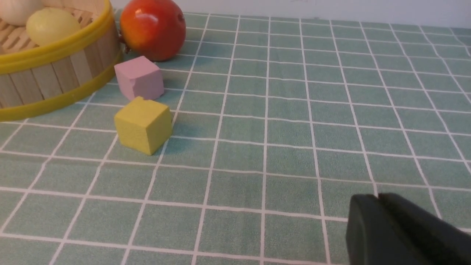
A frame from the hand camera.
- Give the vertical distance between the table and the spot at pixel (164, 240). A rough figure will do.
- Approx. 0 centimetres.
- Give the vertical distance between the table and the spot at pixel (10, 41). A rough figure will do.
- Approx. 3 centimetres.
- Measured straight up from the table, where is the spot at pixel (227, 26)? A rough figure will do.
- Approx. 0 centimetres.
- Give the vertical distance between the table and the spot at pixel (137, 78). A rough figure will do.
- Approx. 3 centimetres.
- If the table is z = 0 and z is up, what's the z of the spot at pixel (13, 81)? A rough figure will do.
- Approx. 4 centimetres.
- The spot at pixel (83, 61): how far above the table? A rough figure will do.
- Approx. 4 centimetres.
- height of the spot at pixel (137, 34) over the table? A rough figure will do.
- Approx. 5 centimetres.
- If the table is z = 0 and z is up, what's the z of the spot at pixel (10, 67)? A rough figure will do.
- Approx. 6 centimetres.
